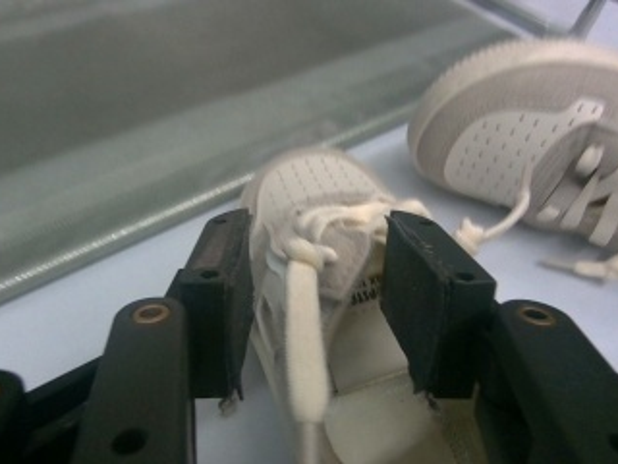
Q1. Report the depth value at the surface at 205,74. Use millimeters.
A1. Roughly 269 mm

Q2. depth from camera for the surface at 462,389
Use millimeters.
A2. Roughly 80 mm

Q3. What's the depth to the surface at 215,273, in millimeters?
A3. Roughly 79 mm

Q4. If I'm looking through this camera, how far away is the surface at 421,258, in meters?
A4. Roughly 0.083 m

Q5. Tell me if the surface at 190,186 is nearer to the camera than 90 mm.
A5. No

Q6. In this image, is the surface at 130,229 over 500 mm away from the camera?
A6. No

